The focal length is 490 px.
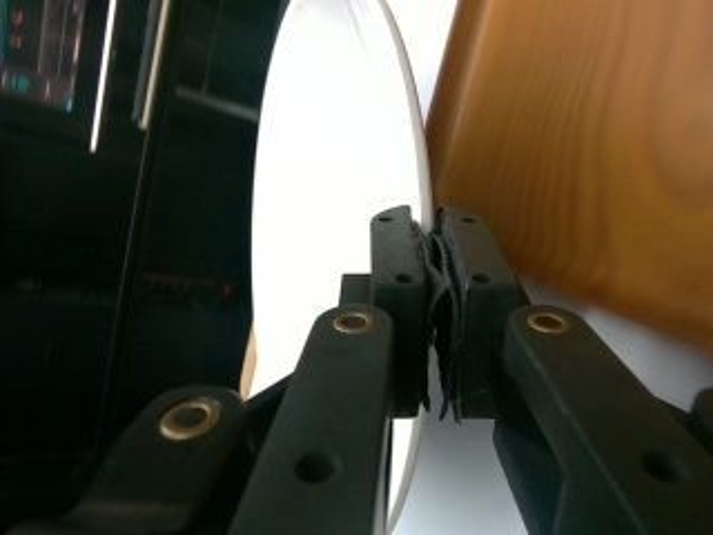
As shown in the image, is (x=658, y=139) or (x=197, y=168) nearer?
(x=658, y=139)

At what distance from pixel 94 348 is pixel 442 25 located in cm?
167.1

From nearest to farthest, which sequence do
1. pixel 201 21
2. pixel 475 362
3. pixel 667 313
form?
1. pixel 475 362
2. pixel 667 313
3. pixel 201 21

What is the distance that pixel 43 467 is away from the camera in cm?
147.4

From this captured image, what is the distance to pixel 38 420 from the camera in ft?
5.024

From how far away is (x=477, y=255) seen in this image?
0.098 meters

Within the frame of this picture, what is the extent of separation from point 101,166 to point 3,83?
0.302 metres

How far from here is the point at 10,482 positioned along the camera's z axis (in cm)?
142.6

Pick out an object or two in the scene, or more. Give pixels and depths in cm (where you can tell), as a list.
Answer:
- tray (678,168): 13.2 cm
- plate (333,224)

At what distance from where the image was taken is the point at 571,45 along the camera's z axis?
17.5 centimetres

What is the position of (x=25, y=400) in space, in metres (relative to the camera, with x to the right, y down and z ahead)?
(-1.007, 0.406, 1.546)

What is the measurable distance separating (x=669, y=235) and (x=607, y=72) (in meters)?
0.064

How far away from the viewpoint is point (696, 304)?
0.404 ft

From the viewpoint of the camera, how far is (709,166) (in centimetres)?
12.5

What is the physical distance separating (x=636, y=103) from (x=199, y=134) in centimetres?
169.6

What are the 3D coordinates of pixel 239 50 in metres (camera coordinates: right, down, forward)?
(-0.408, -0.765, 1.731)

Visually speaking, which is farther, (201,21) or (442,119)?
(201,21)

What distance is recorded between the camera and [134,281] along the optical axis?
1.383 metres
